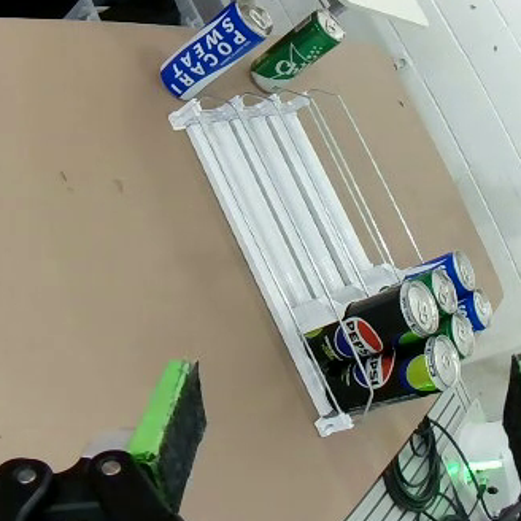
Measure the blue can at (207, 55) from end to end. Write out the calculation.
True size ≈ 13.4 cm
Opposite edges: (168, 91), (261, 8)
Size in pixels = sqrt((261 - 168)^2 + (91 - 8)^2) = 125 px
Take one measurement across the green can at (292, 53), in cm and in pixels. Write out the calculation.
True size ≈ 13.4 cm
Opposite edges: (256, 82), (336, 19)
Size in pixels = sqrt((336 - 256)^2 + (82 - 19)^2) = 102 px
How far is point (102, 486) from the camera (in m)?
0.090
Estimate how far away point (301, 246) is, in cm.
66.5
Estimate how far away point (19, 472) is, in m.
0.091
